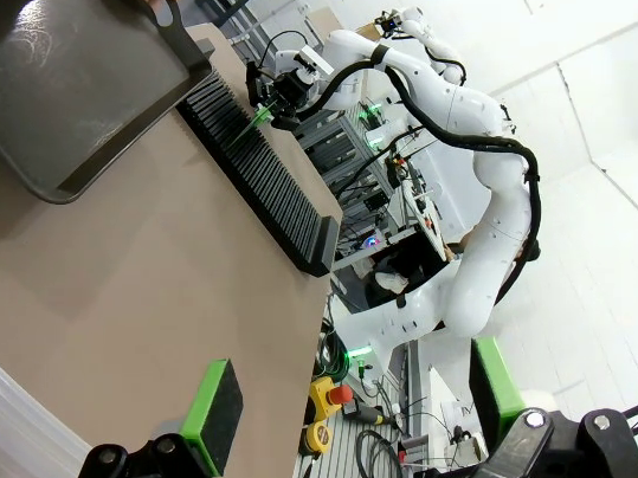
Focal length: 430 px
Q1. Compare the depth of the surface at (294, 204) and the surface at (617, 336). Which is farther? Answer in a sentence.
A1. The farther one is the surface at (617, 336).

Q2. In this picture, how far from the camera is the surface at (77, 266)? Tell me briefly.
A2. 380 mm or so.

Q3. closer to camera: the surface at (40, 337) or the surface at (173, 243)? Answer in a sentence.
A3. The surface at (40, 337) is in front.

Q4. For my depth test, please say which of the surface at (153, 244) and the surface at (25, 45) is the farther object. Tell me briefly.
A4. The surface at (153, 244), by depth.

